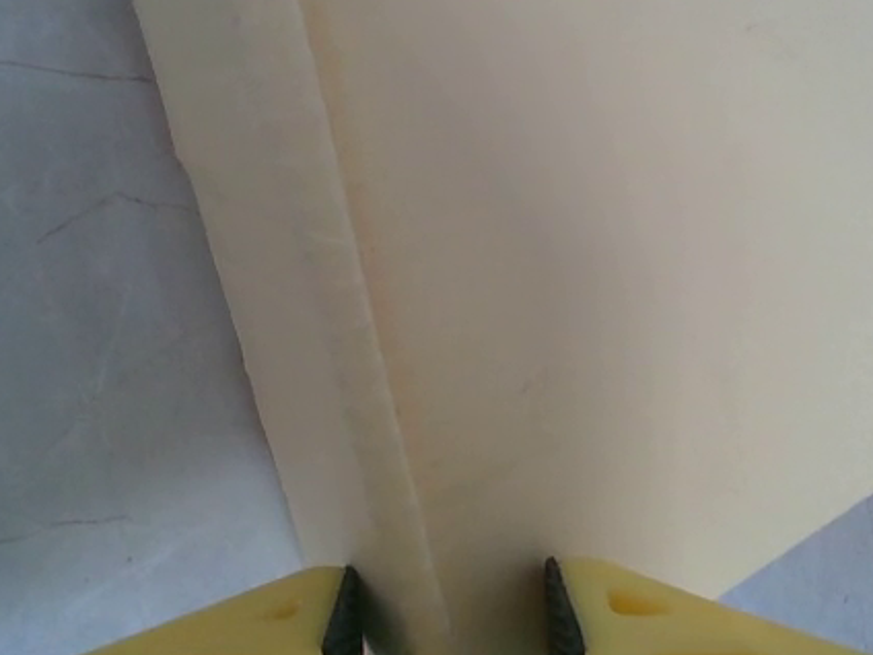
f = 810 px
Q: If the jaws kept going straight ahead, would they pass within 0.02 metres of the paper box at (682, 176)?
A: no
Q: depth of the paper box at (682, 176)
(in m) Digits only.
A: 0.089
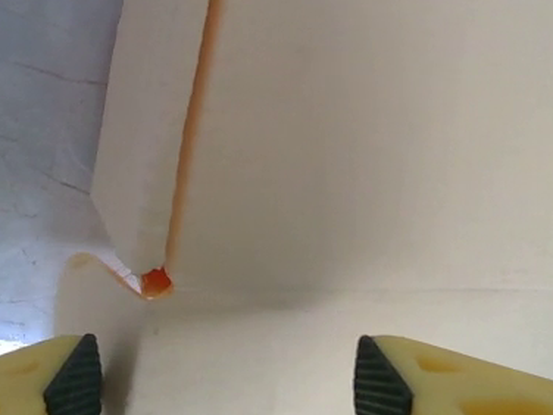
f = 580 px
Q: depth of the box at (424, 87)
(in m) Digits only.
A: 0.098
